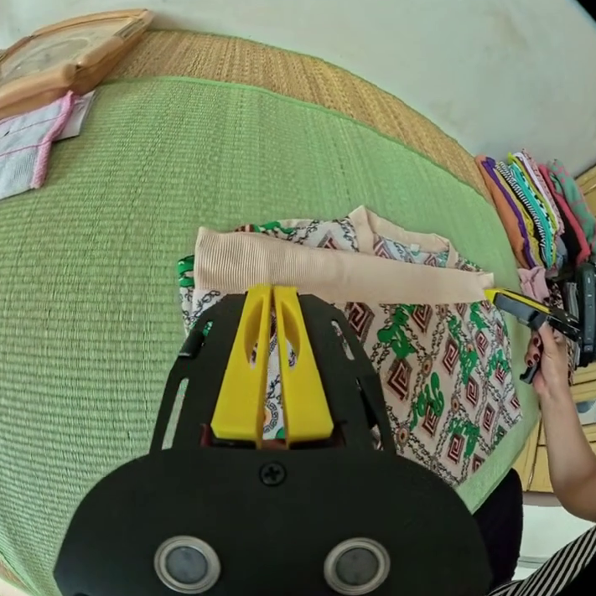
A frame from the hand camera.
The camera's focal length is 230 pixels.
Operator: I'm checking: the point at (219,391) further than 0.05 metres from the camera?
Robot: yes
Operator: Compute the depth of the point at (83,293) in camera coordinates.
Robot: The depth is 0.144 metres.
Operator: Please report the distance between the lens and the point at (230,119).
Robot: I'd estimate 0.248 metres.
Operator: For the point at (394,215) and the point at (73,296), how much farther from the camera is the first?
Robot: Depth difference is 0.188 metres.
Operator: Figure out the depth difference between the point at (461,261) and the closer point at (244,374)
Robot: Depth difference is 0.308 metres.
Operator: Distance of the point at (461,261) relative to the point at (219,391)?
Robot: Around 0.468 metres, point to point.
